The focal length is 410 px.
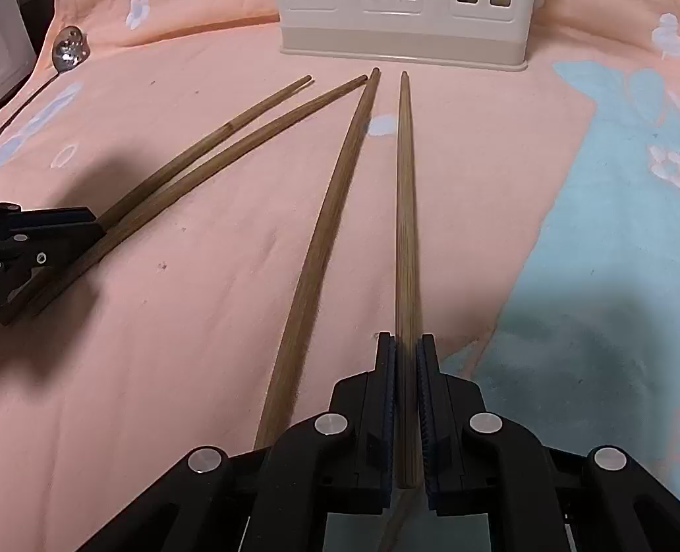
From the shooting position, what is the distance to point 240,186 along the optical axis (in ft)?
0.626

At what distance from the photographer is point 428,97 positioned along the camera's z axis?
223 mm

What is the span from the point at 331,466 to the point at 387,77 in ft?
0.786

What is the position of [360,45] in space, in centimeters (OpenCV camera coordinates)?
(1.0, -16.5, 25.8)

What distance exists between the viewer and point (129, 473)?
4.53 inches

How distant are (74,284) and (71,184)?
0.304 feet

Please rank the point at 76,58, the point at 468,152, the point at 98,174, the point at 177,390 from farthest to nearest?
the point at 76,58, the point at 98,174, the point at 468,152, the point at 177,390

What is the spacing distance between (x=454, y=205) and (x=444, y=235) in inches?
0.73

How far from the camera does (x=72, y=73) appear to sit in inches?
14.83

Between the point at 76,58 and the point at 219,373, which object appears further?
the point at 76,58

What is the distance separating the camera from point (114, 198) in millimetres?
201

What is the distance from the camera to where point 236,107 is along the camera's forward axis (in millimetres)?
239

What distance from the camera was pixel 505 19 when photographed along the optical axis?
21.1 centimetres

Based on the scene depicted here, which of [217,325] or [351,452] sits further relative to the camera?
[217,325]

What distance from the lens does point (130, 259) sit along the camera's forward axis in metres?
0.172

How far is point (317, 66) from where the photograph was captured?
10.36 inches

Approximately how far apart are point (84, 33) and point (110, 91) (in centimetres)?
20.7

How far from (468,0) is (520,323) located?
21.1 centimetres

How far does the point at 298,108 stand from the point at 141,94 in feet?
0.527

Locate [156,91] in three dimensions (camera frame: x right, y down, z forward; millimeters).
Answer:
(-152, -142, 277)

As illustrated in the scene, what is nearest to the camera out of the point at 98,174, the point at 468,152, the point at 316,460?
the point at 316,460

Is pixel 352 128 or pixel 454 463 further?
pixel 352 128

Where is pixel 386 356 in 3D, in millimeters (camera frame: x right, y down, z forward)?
(12, 22, 108)
